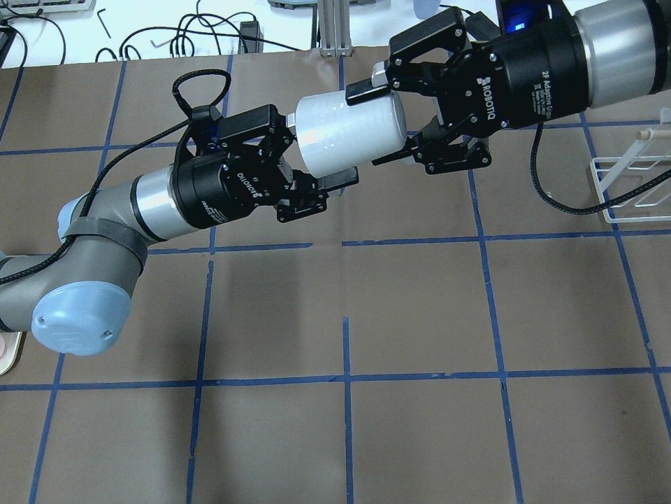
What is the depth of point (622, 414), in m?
0.743
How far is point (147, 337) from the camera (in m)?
0.833
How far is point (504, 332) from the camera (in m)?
0.803
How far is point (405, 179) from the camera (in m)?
0.936
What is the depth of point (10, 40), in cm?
125.6
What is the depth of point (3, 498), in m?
0.741
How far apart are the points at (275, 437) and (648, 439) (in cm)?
56.0
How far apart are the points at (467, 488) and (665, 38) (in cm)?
62.1
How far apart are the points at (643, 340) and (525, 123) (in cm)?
58.3
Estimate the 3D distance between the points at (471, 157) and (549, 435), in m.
0.508
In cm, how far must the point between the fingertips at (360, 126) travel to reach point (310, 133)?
5.0
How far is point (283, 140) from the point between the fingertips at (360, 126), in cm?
7.3
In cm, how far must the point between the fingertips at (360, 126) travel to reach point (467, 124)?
9.4
